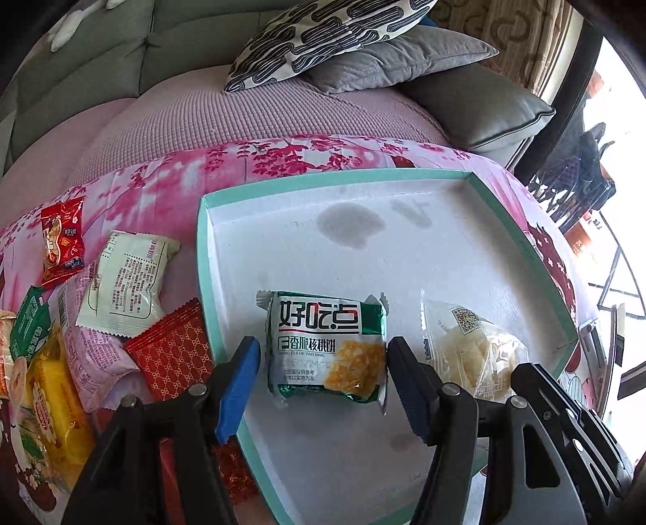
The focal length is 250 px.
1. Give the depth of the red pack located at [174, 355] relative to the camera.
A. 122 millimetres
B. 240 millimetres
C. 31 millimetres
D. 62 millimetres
A
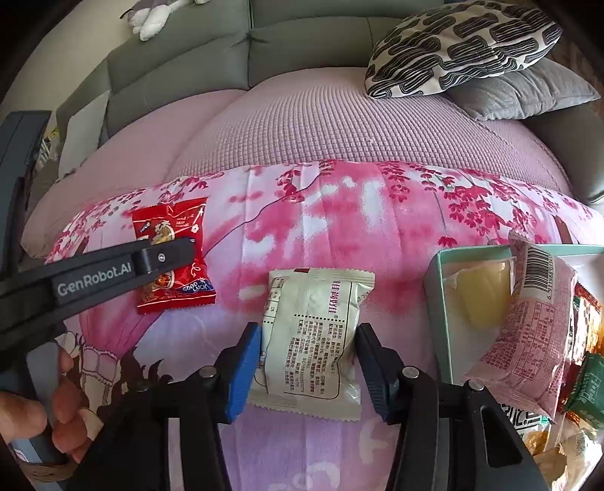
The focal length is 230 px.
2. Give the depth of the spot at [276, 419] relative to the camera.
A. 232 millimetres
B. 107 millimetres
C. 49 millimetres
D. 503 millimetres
B
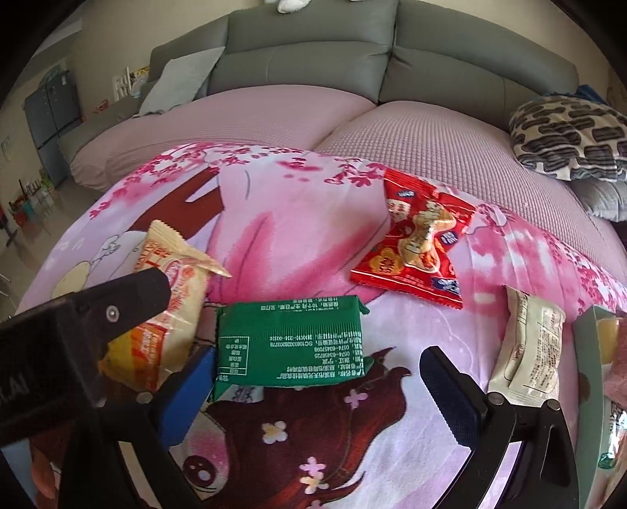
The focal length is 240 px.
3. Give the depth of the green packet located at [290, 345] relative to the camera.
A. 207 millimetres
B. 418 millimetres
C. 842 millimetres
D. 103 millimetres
D
